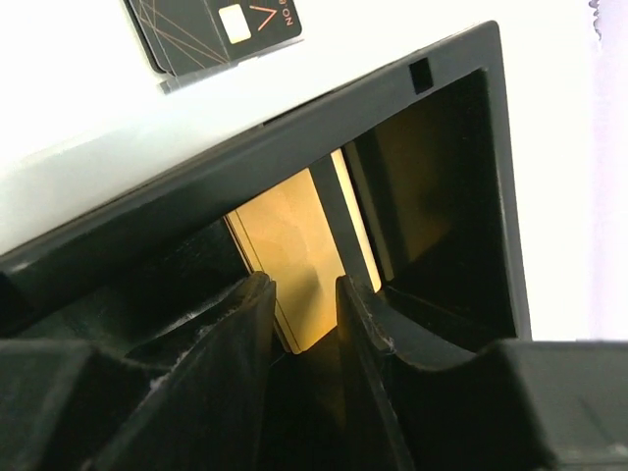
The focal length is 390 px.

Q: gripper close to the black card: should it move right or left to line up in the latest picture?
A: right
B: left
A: B
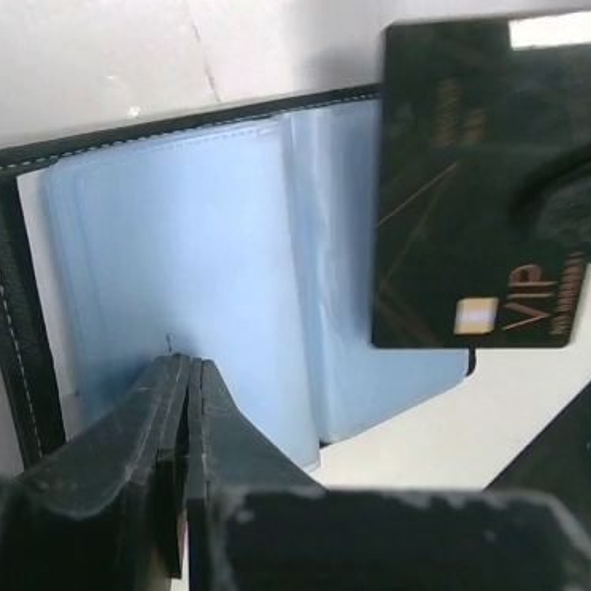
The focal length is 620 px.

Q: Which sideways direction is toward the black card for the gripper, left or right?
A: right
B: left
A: A
